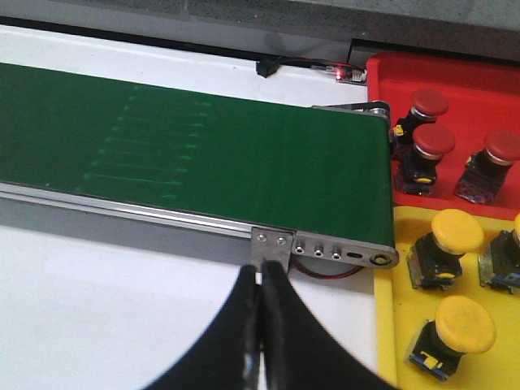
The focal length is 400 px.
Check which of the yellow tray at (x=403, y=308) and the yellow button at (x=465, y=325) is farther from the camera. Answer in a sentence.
Out of the yellow tray at (x=403, y=308) and the yellow button at (x=465, y=325), the one further from the camera is the yellow tray.

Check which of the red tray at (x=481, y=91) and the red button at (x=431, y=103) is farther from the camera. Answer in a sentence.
Out of the red tray at (x=481, y=91) and the red button at (x=431, y=103), the one further from the camera is the red tray.

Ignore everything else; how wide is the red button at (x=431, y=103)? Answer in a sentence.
The red button at (x=431, y=103) measures 3.5 centimetres across.

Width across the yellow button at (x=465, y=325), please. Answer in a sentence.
The physical width of the yellow button at (x=465, y=325) comes out to 3.7 centimetres.

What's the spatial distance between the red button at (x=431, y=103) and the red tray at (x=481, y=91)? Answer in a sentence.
The vector from the red button at (x=431, y=103) to the red tray at (x=481, y=91) has a length of 18.4 centimetres.

